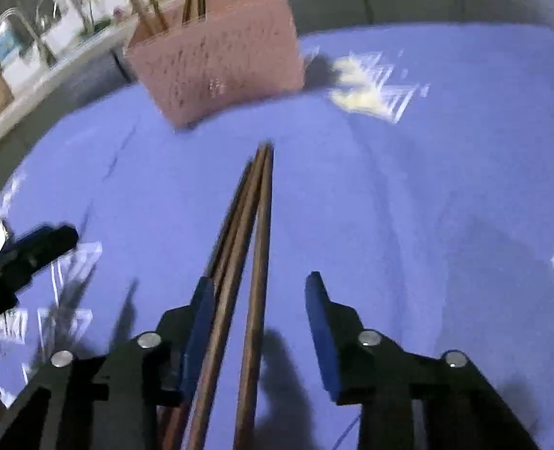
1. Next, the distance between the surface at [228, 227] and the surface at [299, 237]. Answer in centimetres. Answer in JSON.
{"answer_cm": 4.9}
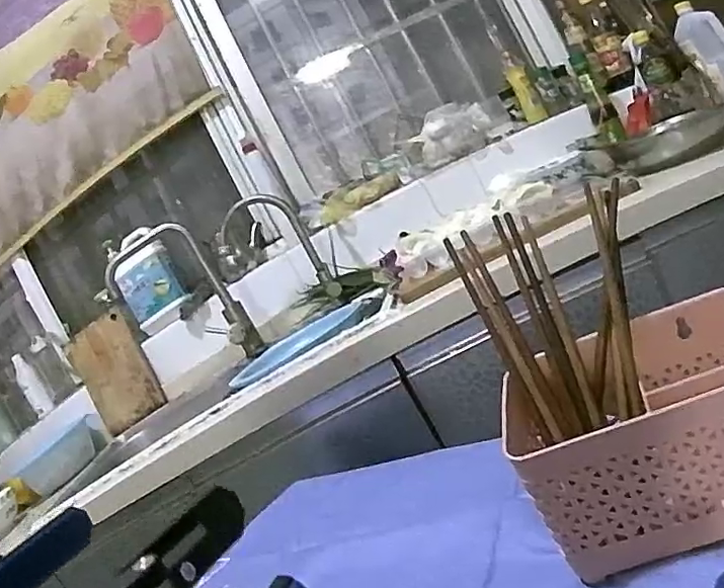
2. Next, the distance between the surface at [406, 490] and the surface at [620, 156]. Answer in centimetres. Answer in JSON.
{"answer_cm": 72.9}
